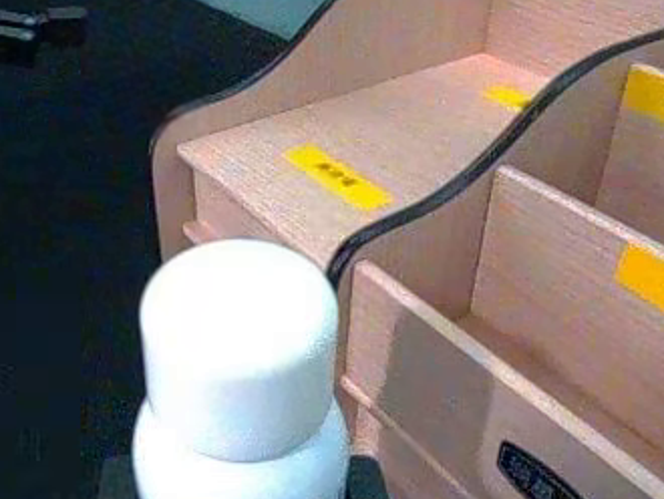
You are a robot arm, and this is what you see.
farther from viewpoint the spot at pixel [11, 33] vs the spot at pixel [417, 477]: The spot at pixel [11, 33].
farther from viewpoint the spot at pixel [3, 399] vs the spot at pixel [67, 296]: The spot at pixel [67, 296].
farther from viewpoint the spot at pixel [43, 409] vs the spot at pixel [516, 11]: The spot at pixel [516, 11].
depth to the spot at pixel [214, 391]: 120mm.
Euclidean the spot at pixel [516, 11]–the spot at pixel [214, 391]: 307mm.
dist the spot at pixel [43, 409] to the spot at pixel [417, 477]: 150mm.
